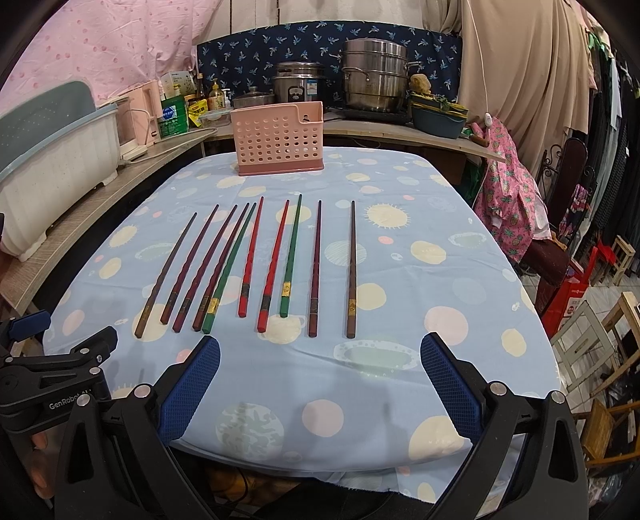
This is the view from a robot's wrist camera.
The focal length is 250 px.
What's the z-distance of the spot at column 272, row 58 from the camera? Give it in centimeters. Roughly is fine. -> 94 centimeters
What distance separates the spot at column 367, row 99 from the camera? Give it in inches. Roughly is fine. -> 31 inches
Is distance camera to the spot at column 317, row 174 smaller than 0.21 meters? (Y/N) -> N
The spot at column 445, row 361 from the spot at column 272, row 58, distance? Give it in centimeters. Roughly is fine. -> 146 centimeters
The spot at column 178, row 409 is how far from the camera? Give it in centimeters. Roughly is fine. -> 7 centimeters
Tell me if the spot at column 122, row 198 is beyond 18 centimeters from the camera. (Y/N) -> Y
